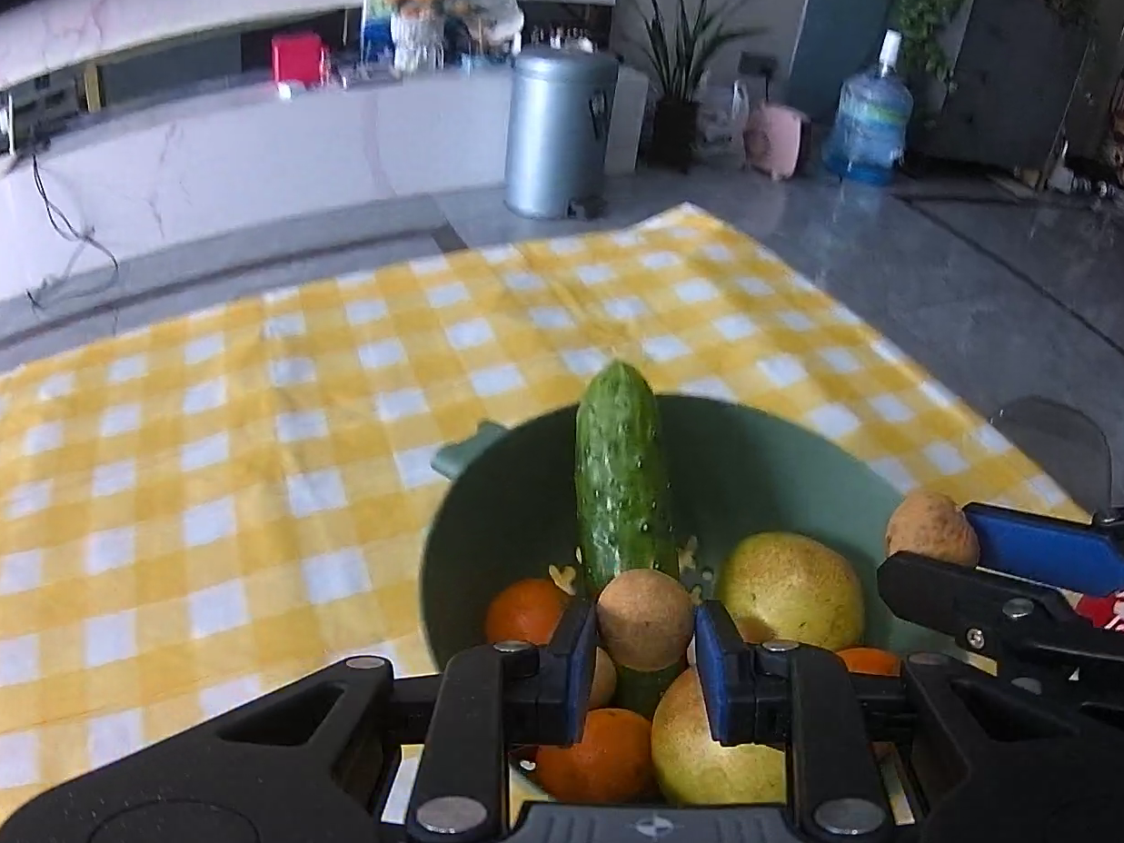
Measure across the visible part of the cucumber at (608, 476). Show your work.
Physical size ≈ 3.6 cm
Opposite edges: (575, 480), (667, 470)
Size in the image = √((667 - 575)² + (480 - 470)²) = 93 px
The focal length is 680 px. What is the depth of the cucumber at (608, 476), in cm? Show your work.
Distance = focal length · physical size / size in the image = 680 · 3.6 / 93 = 26.3 cm
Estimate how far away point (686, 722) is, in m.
0.182
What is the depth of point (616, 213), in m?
1.653
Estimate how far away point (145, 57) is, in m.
1.113
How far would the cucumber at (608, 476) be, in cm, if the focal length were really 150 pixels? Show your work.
Distance = focal length · physical size / size in the image = 150 · 3.6 / 93 = 5.8 cm
